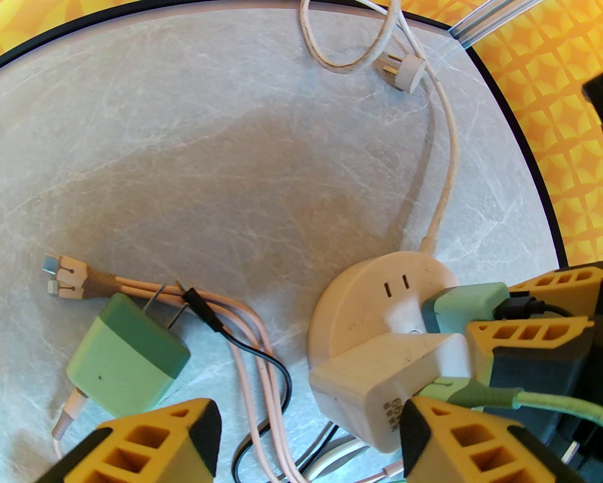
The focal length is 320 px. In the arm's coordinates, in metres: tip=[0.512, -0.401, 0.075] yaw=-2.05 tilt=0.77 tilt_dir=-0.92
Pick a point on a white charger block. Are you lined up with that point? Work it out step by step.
White charger block: at (391, 377)
Where the gripper would land, going straight down: (237, 370)
Gap right in the picture ≈ 0.032 m
Gap up in the picture ≈ 0.006 m (measured in the arm's xy plane; from this camera angle, the point appears below the landing spot)
Picture right, in the arm's axes = (cos(yaw), sin(yaw)) = (cos(-2.05), sin(-2.05)) = (-0.461, -0.887)
Picture up, in the arm's axes = (-sin(yaw), cos(yaw)) = (0.887, -0.461)
Move = gap right × picture right + gap up × picture up = 0.032 × (-0.461, -0.887) + 0.006 × (0.887, -0.461) = (-0.009, -0.031) m
Goal = tip + move = (0.512, -0.401) + (-0.009, -0.031) = (0.503, -0.432) m
Distance to move = √((-0.009)² + (-0.031)²) = 0.032 m
Lined up (within 0.02 m)? 0.032 ≥ 0.02, so no
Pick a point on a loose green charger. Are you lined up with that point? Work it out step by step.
Loose green charger: at (126, 354)
Where the gripper would land, going straight down: (237, 370)
Gap right in the picture ≈ -0.052 m
Gap up in the picture ≈ 0.010 m
Picture right, in the arm's axes = (cos(yaw), sin(yaw)) = (cos(-2.05), sin(-2.05)) = (-0.461, -0.887)
Picture up, in the arm's axes = (-sin(yaw), cos(yaw)) = (0.887, -0.461)
Move = gap right × picture right + gap up × picture up = -0.052 × (-0.461, -0.887) + 0.010 × (0.887, -0.461) = (0.033, 0.042) m
Goal = tip + move = (0.512, -0.401) + (0.033, 0.042) = (0.545, -0.359) m
Distance to move = √(0.033² + 0.042²) = 0.053 m
Lined up (within 0.02 m)? 0.053 ≥ 0.02, so no
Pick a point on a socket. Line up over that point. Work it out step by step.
Socket: at (367, 287)
Where the gripper would land, going straight down: (237, 370)
Gap right in the picture ≈ 0.057 m
Gap up in the picture ≈ 0.042 m
Picture right, in the arm's axes = (cos(yaw), sin(yaw)) = (cos(-2.05), sin(-2.05)) = (-0.461, -0.887)
Picture up, in the arm's axes = (-sin(yaw), cos(yaw)) = (0.887, -0.461)
Move = gap right × picture right + gap up × picture up = 0.057 × (-0.461, -0.887) + 0.042 × (0.887, -0.461) = (0.011, -0.070) m
Goal = tip + move = (0.512, -0.401) + (0.011, -0.070) = (0.523, -0.471) m
Distance to move = √(0.011² + (-0.070)²) = 0.071 m
Lined up before moving (within 0.02 m)? 0.071 ≥ 0.02, so no
